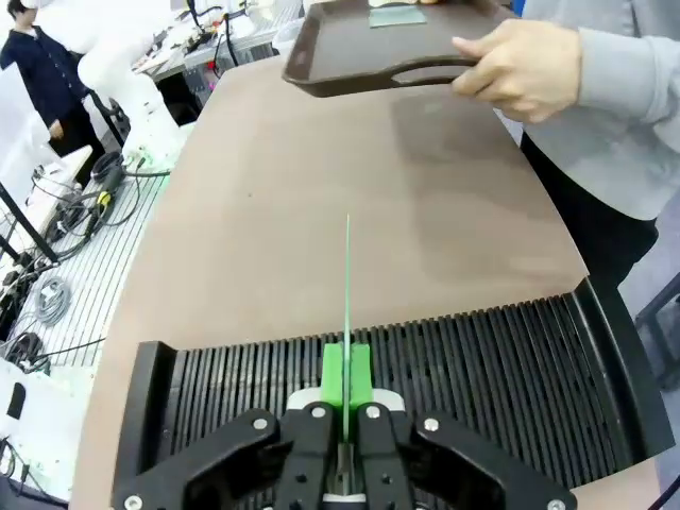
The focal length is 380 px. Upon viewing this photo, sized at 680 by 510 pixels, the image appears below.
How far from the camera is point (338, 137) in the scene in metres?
0.60

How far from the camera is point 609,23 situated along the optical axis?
0.28 metres

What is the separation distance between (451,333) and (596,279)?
0.495 ft

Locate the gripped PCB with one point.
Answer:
(347,286)

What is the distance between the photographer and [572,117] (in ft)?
1.30

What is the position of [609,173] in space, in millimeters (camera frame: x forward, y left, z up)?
(387, -342, 115)

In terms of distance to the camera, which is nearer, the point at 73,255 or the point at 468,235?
the point at 468,235

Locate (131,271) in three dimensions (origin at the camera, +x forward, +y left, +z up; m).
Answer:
(0.511, 0.312, -0.010)

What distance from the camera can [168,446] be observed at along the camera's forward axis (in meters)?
0.31

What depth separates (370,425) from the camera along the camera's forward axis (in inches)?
3.82

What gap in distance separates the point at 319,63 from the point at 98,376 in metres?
0.48

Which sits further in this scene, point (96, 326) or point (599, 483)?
point (96, 326)

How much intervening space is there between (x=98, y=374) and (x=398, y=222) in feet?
1.41

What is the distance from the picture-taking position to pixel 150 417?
0.31 metres

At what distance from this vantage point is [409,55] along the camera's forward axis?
15.36 inches

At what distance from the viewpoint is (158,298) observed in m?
0.46

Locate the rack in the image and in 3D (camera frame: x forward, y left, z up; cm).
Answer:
[479, 361], at (30.7, -12.1, -8.4)

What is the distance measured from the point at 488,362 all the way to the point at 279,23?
200.6 cm

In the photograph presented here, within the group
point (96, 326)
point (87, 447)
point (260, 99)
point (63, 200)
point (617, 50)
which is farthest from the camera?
point (63, 200)
